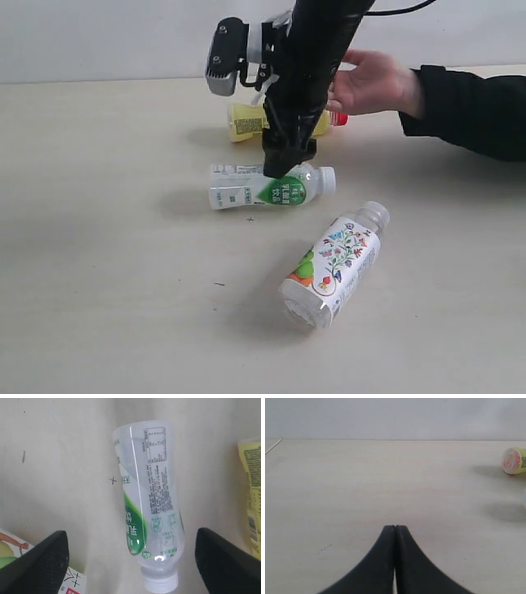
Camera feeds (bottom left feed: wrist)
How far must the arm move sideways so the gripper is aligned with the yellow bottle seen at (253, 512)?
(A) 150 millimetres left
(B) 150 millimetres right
(B)

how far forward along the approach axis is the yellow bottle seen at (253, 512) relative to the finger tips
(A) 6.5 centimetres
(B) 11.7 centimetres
(B)

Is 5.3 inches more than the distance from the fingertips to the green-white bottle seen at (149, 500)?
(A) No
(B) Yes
(B)

